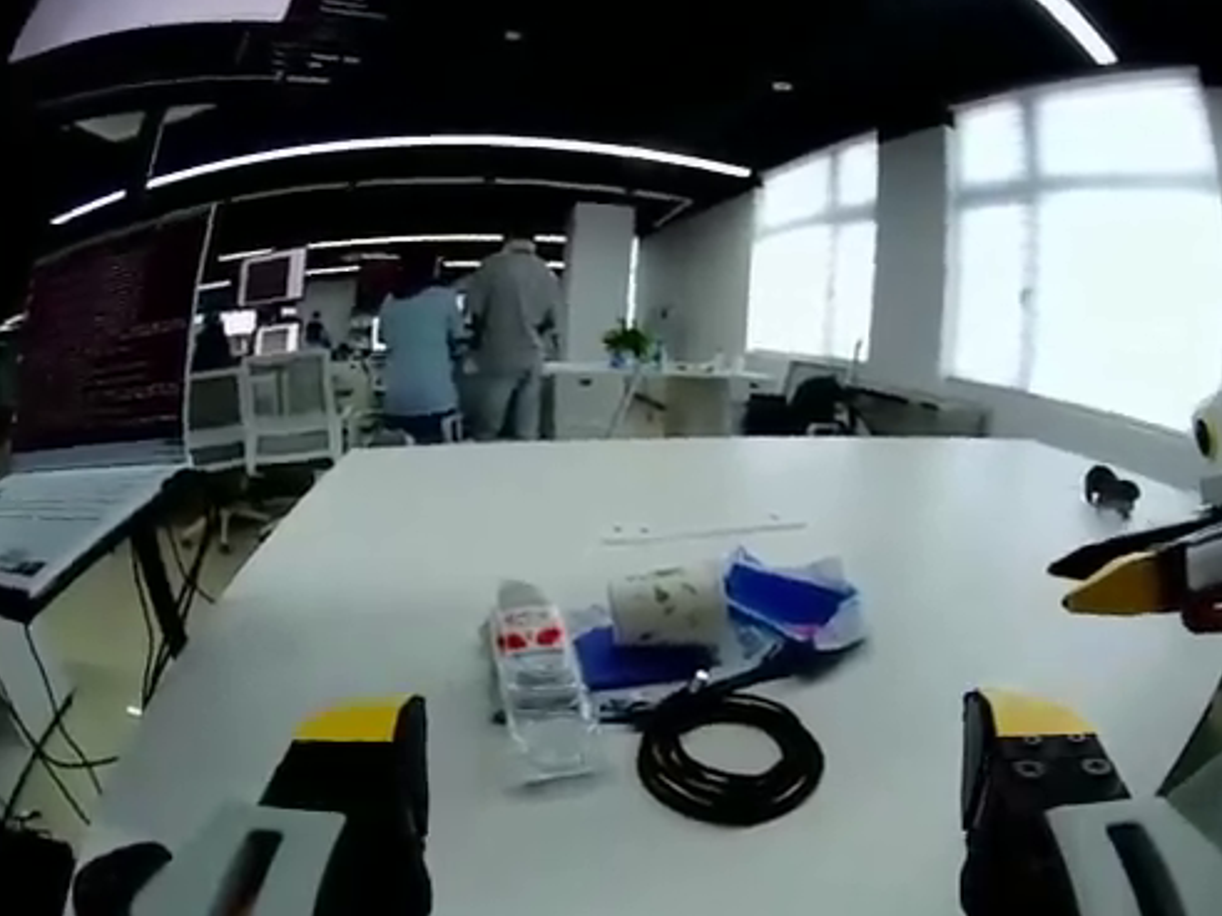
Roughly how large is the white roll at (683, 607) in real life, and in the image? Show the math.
Actual size ≈ 8.2 cm
Opposite edges: (613, 618), (724, 602)
Apparent size = √((724 − 613)² + (618 − 602)²) = 112 px
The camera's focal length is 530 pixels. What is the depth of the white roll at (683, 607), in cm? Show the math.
Depth = focal length × actual size / apparent size = 530 × 8.2 / 112 = 38.8 cm
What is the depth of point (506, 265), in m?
2.506
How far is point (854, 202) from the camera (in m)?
3.335
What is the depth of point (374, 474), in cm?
84.1
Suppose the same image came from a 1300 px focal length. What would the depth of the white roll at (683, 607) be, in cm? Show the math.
Depth = focal length × actual size / apparent size = 1300 × 8.2 / 112 = 95.2 cm
